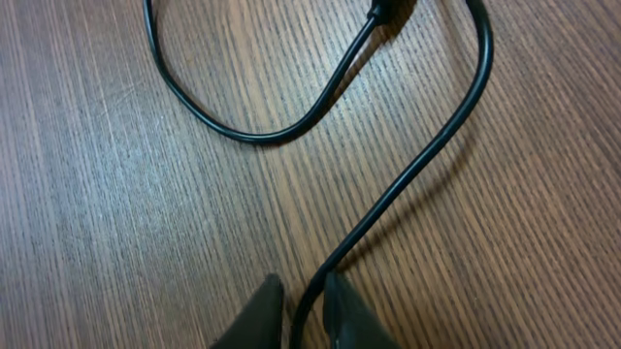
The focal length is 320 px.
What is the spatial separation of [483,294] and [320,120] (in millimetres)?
74

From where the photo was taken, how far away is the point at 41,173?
0.433 feet

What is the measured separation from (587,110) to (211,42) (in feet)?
0.43

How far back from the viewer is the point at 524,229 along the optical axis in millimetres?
92

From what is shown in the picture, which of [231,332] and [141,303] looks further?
[141,303]

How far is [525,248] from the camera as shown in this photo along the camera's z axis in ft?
0.30

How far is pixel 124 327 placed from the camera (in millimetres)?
112

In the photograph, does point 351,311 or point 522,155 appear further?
point 522,155

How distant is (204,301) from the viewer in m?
0.11

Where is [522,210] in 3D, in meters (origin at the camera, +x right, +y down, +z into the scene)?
(0.064, 0.011, 0.093)

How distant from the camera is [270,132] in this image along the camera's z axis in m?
0.11

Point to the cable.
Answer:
[417, 166]

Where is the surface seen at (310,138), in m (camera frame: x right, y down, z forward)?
(0.001, -0.012, 0.110)

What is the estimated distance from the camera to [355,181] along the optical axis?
0.343 ft

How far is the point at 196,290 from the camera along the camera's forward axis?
4.29 inches

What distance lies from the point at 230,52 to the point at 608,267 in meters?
0.14

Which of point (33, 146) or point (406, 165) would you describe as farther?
point (33, 146)

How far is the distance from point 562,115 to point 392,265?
0.07m
